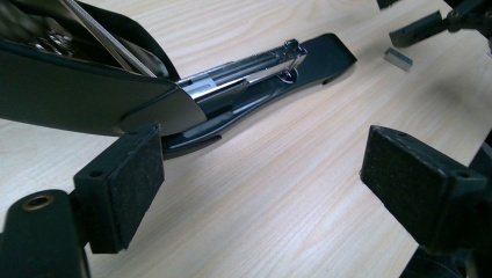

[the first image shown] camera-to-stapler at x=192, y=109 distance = 5.5 in
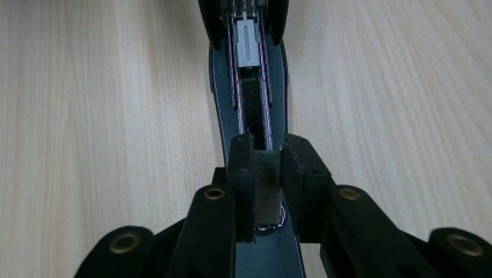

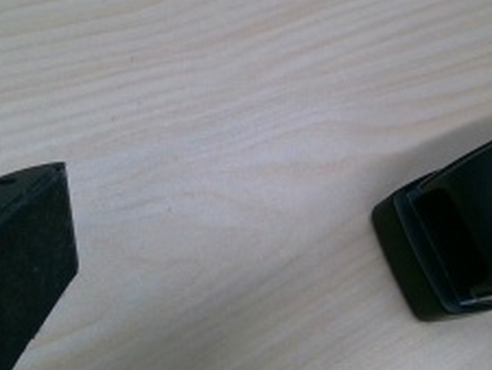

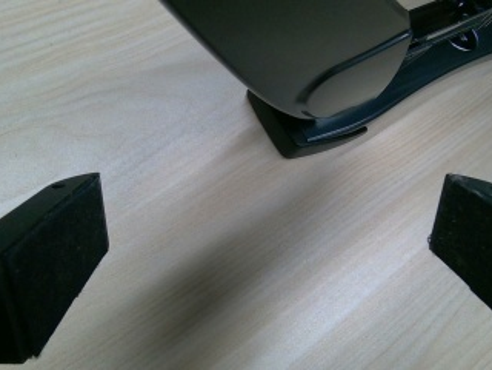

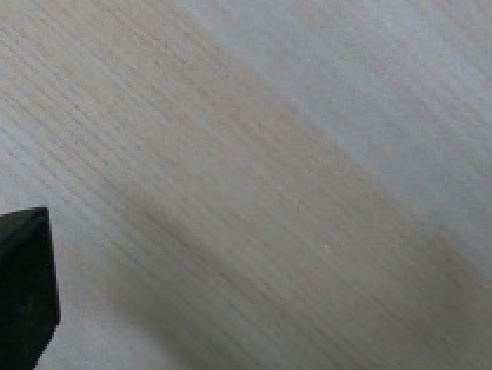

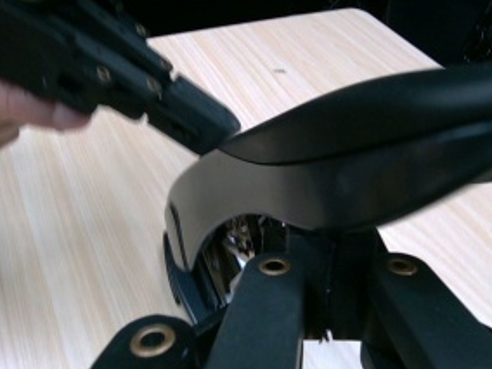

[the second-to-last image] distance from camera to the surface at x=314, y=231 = 4.5 in
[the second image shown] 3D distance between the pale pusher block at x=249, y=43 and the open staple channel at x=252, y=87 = 1.0 in
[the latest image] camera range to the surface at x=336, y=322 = 3.2 in
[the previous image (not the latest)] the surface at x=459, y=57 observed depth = 4.5 in
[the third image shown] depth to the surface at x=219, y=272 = 6.2 in
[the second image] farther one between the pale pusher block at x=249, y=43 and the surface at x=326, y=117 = The surface at x=326, y=117
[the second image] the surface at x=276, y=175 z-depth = 3.8 in
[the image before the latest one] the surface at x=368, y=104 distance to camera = 4.5 in
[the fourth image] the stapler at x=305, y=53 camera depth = 3.2 in
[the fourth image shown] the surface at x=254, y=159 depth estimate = 6.6 in
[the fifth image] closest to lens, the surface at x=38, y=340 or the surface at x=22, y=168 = The surface at x=38, y=340
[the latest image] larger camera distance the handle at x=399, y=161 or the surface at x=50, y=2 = The surface at x=50, y=2
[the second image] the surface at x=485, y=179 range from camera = 6.5 in
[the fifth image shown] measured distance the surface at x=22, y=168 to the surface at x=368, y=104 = 3.1 in
